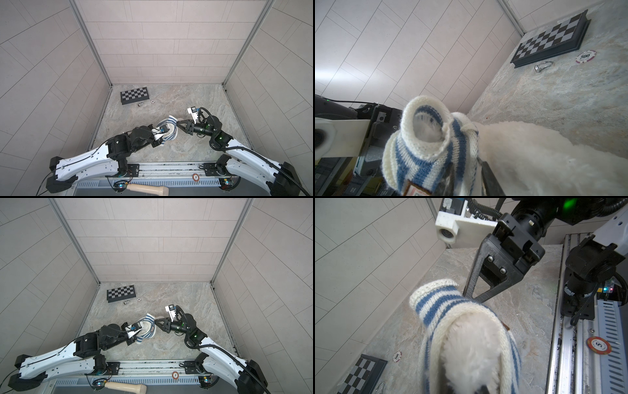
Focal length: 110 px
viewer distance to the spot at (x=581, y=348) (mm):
280
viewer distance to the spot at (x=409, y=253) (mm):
662
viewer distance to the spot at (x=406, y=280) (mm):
676
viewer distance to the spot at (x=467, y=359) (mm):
78
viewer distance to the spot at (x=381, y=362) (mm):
433
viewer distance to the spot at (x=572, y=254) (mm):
285
